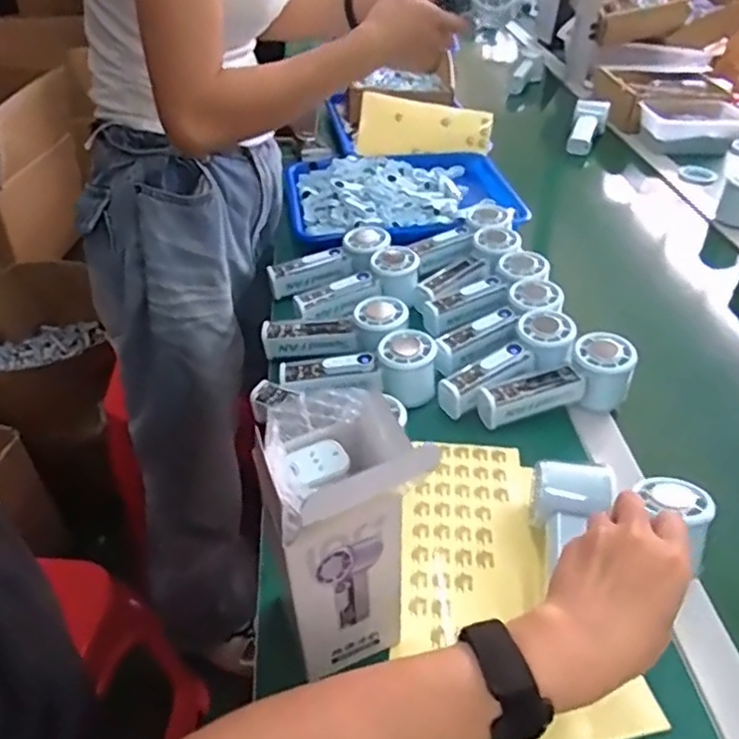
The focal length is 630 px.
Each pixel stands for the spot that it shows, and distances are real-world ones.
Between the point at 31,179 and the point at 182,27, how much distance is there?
1.137 m

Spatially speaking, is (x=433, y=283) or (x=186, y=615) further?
(x=186, y=615)

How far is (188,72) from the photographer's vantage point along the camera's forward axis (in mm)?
565

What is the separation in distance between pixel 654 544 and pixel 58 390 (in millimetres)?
1065

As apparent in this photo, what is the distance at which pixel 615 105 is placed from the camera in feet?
3.808

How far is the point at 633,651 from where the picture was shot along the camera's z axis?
0.352 meters

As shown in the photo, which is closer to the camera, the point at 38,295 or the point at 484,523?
the point at 484,523

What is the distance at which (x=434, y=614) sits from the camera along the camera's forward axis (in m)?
0.466

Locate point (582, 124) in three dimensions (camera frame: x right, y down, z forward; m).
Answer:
(0.397, -0.457, 1.181)

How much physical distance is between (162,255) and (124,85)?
17.9 cm

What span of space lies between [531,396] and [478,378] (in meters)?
0.053

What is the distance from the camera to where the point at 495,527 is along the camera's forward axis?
521mm

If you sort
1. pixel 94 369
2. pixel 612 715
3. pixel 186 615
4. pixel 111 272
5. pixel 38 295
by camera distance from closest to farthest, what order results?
pixel 612 715 < pixel 111 272 < pixel 186 615 < pixel 94 369 < pixel 38 295

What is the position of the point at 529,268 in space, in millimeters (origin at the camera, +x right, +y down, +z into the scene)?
(181, -115, 718)

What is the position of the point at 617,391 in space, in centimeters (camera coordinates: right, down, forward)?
(24.1, 2.2, 61.4)

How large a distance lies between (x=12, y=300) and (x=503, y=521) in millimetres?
1309

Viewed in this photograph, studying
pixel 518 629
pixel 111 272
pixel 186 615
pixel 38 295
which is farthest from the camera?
pixel 38 295

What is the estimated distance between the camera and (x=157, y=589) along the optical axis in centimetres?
103.3

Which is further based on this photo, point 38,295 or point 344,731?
point 38,295

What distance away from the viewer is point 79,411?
1.170m

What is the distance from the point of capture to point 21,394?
1.116m

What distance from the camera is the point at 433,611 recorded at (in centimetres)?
46.8

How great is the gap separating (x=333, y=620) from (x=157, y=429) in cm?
56.4
